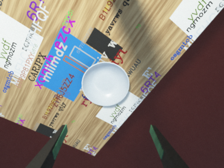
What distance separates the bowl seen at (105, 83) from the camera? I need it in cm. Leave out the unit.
38.8
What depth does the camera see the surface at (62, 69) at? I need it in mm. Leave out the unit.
368
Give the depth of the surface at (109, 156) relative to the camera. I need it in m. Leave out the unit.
1.395
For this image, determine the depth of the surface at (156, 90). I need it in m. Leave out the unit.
1.095
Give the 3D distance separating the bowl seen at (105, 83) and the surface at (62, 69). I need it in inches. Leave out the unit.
5.8
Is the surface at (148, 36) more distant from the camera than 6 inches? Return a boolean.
true
